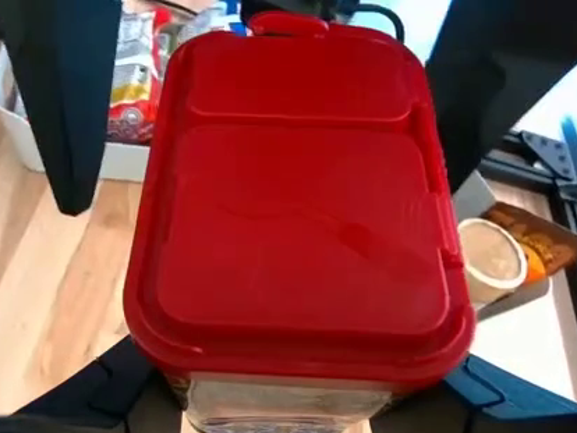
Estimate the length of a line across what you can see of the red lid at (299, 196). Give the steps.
Physical span ≈ 4.4 cm
Opposite edges: (144, 189), (449, 204)
Apparent span = √((449 − 144)² + (204 − 189)²) = 305 px
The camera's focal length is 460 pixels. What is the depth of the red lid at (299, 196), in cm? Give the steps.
Distance from the camera = focal length × physical span ÷ apparent span = 460 × 4.4 ÷ 305 = 6.6 cm
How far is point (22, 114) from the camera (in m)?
0.36
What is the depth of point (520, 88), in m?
0.08
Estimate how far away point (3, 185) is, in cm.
39.8
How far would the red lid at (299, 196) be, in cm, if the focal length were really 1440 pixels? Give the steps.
Distance from the camera = focal length × physical span ÷ apparent span = 1440 × 4.4 ÷ 305 = 20.8 cm
